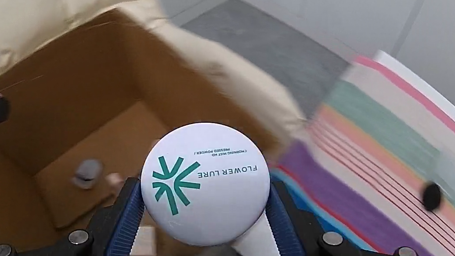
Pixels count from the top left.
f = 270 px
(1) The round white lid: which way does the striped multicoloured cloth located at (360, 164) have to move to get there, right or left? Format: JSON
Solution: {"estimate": "left"}
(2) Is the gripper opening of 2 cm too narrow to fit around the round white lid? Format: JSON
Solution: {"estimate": true}
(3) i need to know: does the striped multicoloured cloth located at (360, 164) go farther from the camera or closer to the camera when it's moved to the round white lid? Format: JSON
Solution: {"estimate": "closer"}
